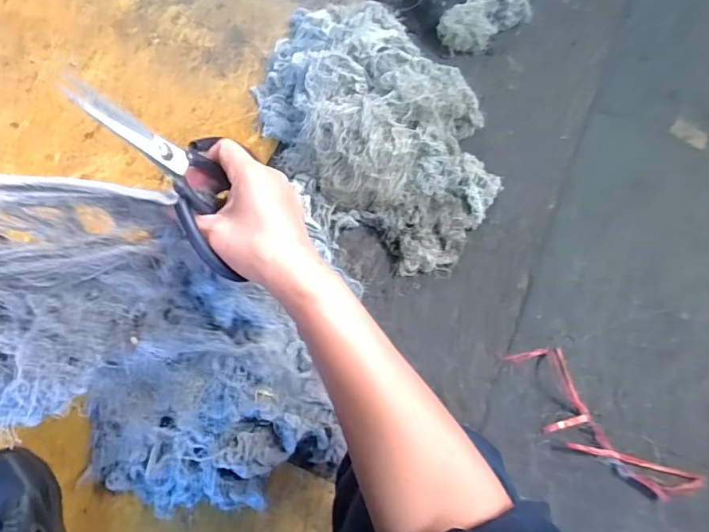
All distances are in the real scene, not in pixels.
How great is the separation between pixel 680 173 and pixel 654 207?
6.06 inches

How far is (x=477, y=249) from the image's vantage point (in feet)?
3.25

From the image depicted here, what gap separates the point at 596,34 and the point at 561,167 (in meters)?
0.44

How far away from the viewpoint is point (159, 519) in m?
0.78

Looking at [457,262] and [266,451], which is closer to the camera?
[266,451]

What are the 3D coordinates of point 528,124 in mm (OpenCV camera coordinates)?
(378, -309, 1116)

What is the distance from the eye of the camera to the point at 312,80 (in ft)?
3.25

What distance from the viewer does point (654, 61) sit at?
1.26 m

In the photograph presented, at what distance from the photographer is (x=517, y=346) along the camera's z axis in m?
0.91

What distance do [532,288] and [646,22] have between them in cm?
85.1

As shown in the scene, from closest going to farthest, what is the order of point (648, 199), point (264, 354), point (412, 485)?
1. point (412, 485)
2. point (264, 354)
3. point (648, 199)

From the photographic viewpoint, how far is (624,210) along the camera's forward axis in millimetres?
1055

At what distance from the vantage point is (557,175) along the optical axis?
1.06 metres

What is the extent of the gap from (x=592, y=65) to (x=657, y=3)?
12.54 inches

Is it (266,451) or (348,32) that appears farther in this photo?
(348,32)

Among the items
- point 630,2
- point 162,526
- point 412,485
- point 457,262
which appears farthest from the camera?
point 630,2

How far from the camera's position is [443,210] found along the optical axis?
0.95m

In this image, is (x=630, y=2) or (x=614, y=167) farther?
(x=630, y=2)

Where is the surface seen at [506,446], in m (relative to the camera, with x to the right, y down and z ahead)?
(0.245, 0.293, 0.840)

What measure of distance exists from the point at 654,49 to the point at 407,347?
1.01 m

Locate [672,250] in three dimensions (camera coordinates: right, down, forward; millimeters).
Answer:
(630, -32, 1035)

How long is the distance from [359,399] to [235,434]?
50.3cm

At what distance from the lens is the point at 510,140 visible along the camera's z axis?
43.21 inches
